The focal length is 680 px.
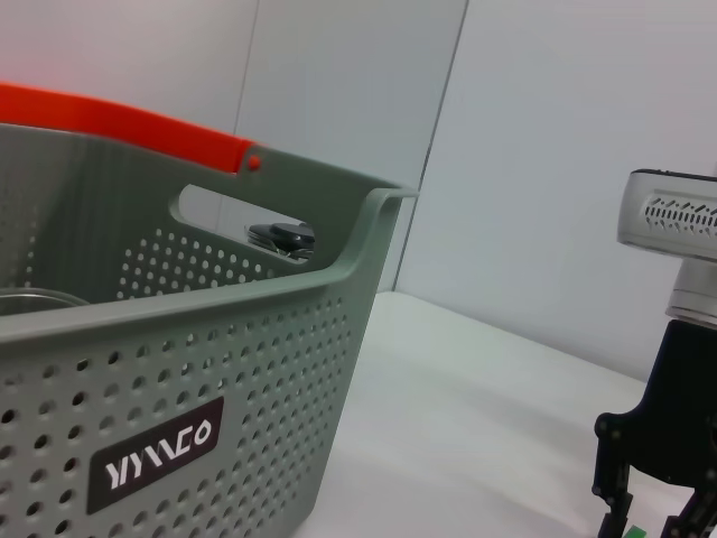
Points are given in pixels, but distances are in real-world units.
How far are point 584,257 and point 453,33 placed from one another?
0.328m

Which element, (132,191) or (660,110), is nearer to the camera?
(132,191)

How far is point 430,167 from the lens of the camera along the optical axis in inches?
36.16

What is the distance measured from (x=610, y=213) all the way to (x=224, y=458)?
0.685 m

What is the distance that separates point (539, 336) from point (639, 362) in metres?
0.119

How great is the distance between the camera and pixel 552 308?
86.6 cm

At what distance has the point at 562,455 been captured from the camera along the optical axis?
0.555 m

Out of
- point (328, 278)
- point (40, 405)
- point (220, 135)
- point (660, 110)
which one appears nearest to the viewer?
point (40, 405)

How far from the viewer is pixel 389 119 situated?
2.646 feet

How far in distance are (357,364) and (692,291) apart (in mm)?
335

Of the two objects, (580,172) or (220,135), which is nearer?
(220,135)

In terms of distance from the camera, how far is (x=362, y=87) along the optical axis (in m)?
0.739

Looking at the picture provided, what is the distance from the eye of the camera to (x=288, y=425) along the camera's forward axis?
0.988 feet

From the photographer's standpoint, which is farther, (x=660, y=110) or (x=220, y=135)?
(x=660, y=110)

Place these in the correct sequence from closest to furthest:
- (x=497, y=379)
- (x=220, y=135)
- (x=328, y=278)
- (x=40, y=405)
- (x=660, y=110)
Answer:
(x=40, y=405), (x=328, y=278), (x=220, y=135), (x=497, y=379), (x=660, y=110)

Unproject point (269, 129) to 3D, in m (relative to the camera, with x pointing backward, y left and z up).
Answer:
(-0.631, 0.076, 0.133)

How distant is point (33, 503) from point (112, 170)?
30.4 cm

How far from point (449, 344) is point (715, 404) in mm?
426

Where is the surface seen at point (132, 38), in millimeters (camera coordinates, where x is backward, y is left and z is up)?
(-481, 153, 164)

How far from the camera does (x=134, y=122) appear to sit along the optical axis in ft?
1.470

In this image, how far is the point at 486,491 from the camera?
0.469 meters

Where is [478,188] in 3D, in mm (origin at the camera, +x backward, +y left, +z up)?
(-893, -166, 111)

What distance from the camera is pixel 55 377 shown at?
179 millimetres
